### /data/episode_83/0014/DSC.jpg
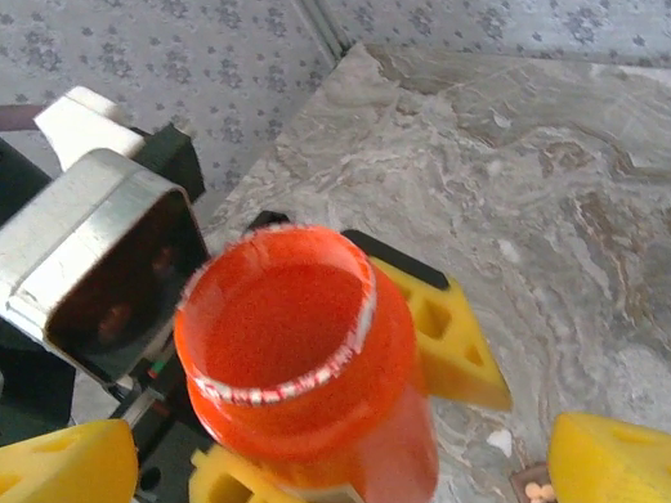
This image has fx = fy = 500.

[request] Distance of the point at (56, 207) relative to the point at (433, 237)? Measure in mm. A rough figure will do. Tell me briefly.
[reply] Approximately 467 mm.
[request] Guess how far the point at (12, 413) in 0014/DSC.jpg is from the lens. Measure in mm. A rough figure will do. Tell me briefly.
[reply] Close to 207 mm.
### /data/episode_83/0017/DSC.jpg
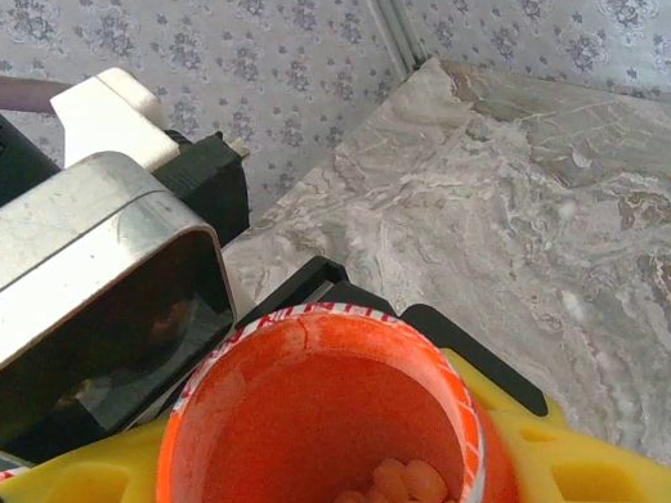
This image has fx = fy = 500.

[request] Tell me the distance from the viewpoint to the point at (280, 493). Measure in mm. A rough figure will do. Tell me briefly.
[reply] Roughly 97 mm from the viewpoint.
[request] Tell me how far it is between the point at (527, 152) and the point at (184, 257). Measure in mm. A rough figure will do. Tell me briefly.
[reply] Roughly 569 mm in a straight line.
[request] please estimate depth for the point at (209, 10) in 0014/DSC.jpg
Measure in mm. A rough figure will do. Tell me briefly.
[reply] Maybe 723 mm.
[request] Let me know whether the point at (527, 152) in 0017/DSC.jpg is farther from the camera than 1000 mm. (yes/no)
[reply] no
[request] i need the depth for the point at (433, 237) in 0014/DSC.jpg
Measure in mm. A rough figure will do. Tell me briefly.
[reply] Roughly 540 mm.
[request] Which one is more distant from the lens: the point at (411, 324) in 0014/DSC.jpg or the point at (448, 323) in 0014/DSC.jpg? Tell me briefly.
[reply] The farther one is the point at (448, 323) in 0014/DSC.jpg.
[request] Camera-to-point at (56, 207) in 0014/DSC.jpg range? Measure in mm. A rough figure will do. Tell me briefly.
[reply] Maybe 102 mm.
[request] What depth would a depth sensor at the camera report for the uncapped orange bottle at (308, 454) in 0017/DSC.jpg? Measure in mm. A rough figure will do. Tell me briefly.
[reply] Looks like 100 mm.
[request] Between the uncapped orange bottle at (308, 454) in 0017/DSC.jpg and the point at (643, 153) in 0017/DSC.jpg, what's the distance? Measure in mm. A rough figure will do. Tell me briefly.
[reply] They're about 532 mm apart.
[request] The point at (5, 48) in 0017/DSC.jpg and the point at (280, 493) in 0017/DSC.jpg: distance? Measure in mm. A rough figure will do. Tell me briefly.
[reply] approx 634 mm
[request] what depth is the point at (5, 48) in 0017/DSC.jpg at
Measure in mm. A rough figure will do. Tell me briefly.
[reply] The point at (5, 48) in 0017/DSC.jpg sits about 549 mm away.
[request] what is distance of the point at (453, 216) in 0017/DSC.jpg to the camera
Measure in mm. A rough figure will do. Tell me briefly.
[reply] Somewhere near 570 mm.
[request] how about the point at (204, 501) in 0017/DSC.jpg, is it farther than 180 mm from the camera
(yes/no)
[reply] no
